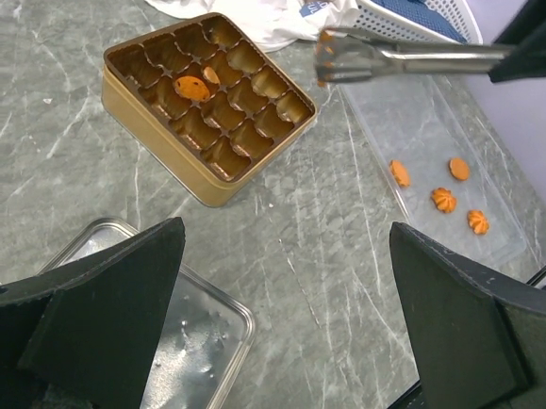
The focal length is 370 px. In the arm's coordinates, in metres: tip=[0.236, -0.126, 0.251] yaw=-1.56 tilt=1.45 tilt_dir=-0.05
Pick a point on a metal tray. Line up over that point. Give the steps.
Metal tray: pixel (208, 333)
Spot straight below the gripper: (173, 327)
Gap right in the image ≈ 0.033 m
Gap up in the image ≈ -0.001 m
Image right, in the arm's axes = (cos(yaw), sin(yaw)) = (cos(-1.56), sin(-1.56)) = (0.011, -1.000)
Image up, in the arm's axes = (-sin(yaw), cos(yaw)) = (1.000, 0.011)
Move = gap right · image right + gap up · image up = 0.033 · (0.011, -1.000) + (-0.001) · (1.000, 0.011) = (-0.001, -0.033) m
Goal = tip + move = (0.236, -0.126) + (-0.001, -0.033) = (0.235, -0.159) m
Distance to move = √((-0.001)² + (-0.033)²) = 0.033 m
Lined up before the move (within 0.02 m)? 0.033 ≥ 0.02, so no
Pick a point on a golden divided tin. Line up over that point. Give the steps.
Golden divided tin: pixel (217, 135)
Spot straight below the gripper: (173, 327)
Gap right in the image ≈ 0.001 m
Gap up in the image ≈ 0.184 m
Image right, in the arm's axes = (cos(yaw), sin(yaw)) = (cos(-1.56), sin(-1.56)) = (0.011, -1.000)
Image up, in the arm's axes = (-sin(yaw), cos(yaw)) = (1.000, 0.011)
Move = gap right · image right + gap up · image up = 0.001 · (0.011, -1.000) + 0.184 · (1.000, 0.011) = (0.184, 0.001) m
Goal = tip + move = (0.236, -0.126) + (0.184, 0.001) = (0.420, -0.125) m
Distance to move = √(0.184² + 0.001²) = 0.184 m
Lined up before the move (within 0.02 m)? 0.184 ≥ 0.02, so no
